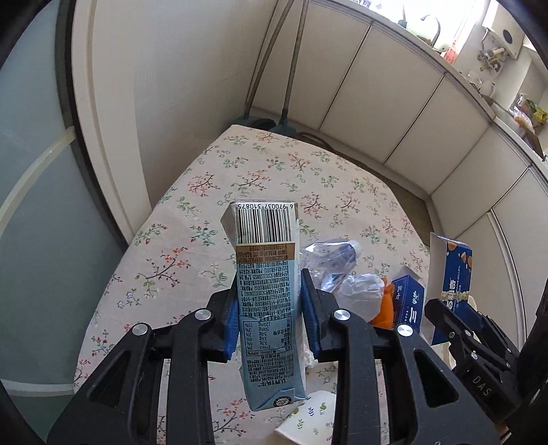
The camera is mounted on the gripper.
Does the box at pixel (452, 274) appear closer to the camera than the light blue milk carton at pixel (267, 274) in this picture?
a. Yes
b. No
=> b
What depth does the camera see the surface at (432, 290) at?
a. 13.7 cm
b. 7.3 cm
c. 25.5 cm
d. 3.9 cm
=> a
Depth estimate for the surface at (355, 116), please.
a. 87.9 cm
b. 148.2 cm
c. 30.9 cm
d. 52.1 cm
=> a
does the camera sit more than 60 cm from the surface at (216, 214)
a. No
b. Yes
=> a
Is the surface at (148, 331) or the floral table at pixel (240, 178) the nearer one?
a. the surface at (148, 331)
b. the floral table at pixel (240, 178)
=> a
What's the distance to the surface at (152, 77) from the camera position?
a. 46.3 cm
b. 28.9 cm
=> b
